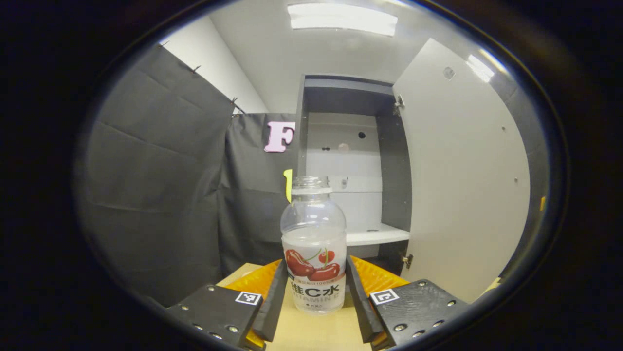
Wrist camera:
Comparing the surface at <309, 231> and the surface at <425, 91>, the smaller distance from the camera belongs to the surface at <309, 231>.
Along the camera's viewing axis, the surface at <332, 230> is 11.9 cm out.
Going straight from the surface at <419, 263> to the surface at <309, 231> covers 41.6 cm.
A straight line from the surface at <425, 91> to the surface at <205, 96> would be 137.0 cm long.
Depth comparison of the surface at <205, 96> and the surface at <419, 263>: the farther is the surface at <205, 96>.
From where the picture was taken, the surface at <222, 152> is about 112.1 cm away.
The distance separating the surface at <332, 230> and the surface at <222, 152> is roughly 128.1 cm.
